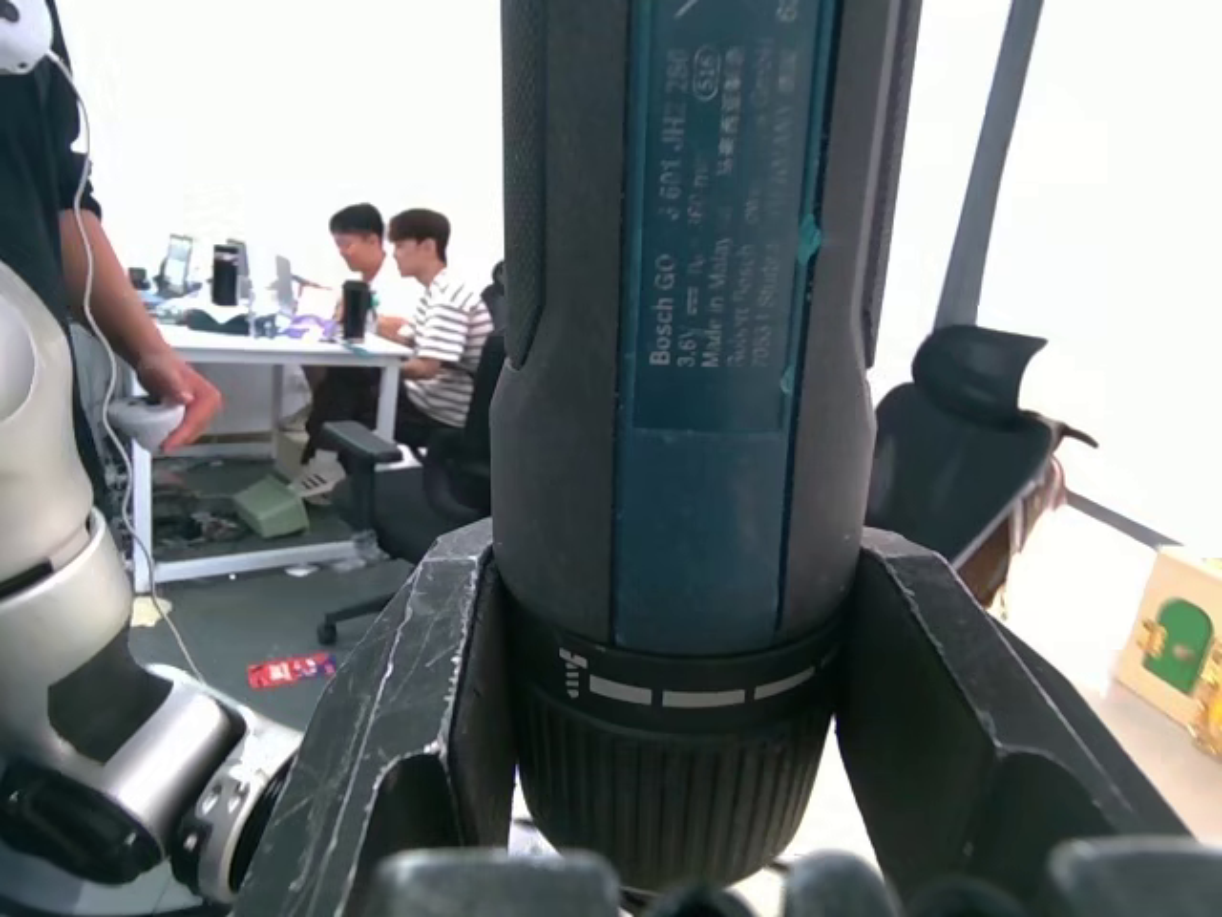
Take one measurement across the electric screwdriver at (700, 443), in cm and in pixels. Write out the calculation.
Actual span ~ 3.5 cm
Opposite edges: (492, 439), (870, 448)
Span in pixels = sqrt((870 - 492)**2 + (448 - 439)**2) = 378 px
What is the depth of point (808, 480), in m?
0.07
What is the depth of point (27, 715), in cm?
24.3
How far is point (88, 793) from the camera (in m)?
0.25
